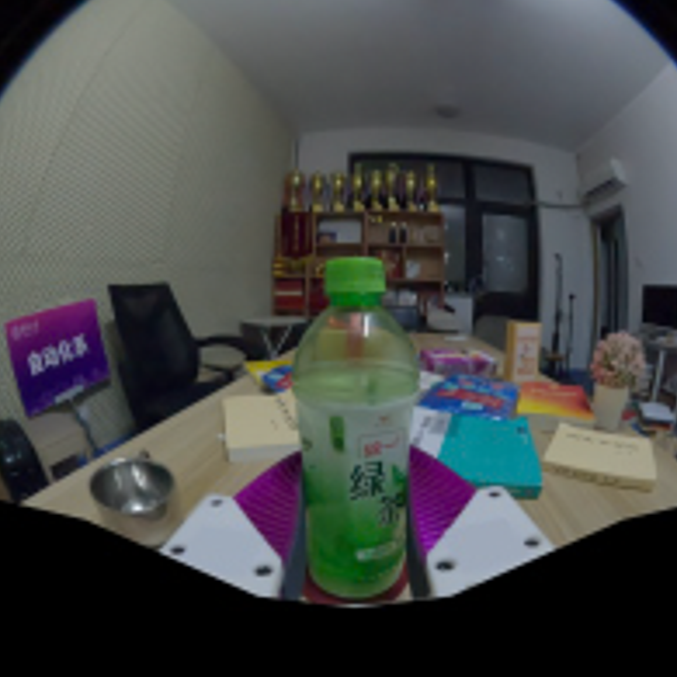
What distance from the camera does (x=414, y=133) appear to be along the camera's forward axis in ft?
9.63

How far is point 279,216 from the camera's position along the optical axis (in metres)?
3.11

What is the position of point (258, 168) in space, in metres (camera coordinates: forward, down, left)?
(2.495, -1.609, 0.784)

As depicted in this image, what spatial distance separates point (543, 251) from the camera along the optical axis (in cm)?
282.5

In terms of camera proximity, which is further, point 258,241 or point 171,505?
point 258,241

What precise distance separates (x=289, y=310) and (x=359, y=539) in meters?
3.11

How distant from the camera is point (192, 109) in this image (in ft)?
4.60

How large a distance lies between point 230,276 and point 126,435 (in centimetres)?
149.3

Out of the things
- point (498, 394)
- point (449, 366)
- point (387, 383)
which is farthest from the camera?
point (449, 366)

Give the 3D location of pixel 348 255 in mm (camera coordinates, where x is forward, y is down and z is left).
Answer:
(3110, -875, -104)

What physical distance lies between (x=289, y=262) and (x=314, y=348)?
3148 mm

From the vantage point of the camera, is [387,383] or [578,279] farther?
[578,279]

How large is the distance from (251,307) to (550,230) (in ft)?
11.27

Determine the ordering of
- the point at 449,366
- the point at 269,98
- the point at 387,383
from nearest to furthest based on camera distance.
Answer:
the point at 387,383 → the point at 449,366 → the point at 269,98

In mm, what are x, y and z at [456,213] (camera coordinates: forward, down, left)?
(3029, -1409, -1316)

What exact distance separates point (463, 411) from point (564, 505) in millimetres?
282

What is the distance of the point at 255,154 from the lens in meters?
2.37

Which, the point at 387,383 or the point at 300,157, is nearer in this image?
the point at 387,383

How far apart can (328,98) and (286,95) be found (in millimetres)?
438

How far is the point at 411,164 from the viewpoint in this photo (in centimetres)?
303.4

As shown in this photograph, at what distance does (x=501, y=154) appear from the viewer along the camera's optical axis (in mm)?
2750

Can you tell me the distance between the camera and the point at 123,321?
103.3cm

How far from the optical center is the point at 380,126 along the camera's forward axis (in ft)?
9.78
